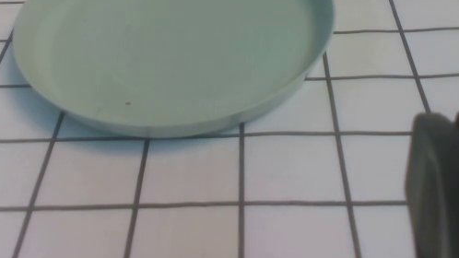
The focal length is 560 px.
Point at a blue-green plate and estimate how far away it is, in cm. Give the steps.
Pixel: (170, 31)
Edges: (14, 51), (334, 14)
Apparent size = sqrt((334 - 14)^2 + (51 - 14)^2) = 322 px
Real size ≈ 18.7 cm
Depth = focal length * real size / apparent size = 560 * 18.7 / 322 = 32.5 cm
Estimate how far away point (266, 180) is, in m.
0.268
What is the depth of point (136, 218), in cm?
25.5
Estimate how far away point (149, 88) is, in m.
0.314
